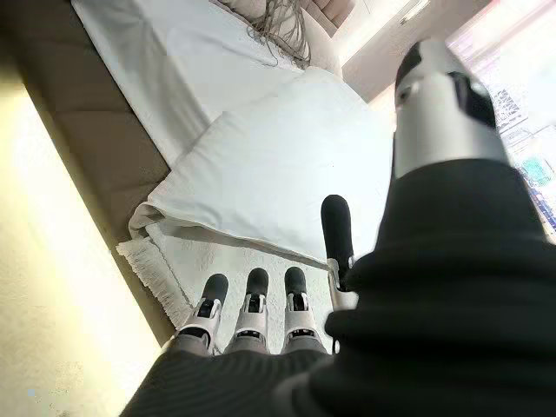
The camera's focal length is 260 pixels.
What depth would a depth sensor at the camera report for the spot at pixel (23, 186) (meters)? No need to be exact. Digits only.
Answer: 0.58
Give the depth of the spot at pixel (387, 33) relative to the camera. (Unit: meters) No need to be exact. Digits only.
Answer: 2.56
Tell me how far into the scene the spot at pixel (402, 16) sits, measured from the camera. (Unit: meters) No need to be exact. Digits only.
Answer: 2.42
What's the spatial distance between the spot at pixel (23, 186) and the spot at pixel (315, 48) (meters)? No need to be exact. Digits only.
Answer: 1.43
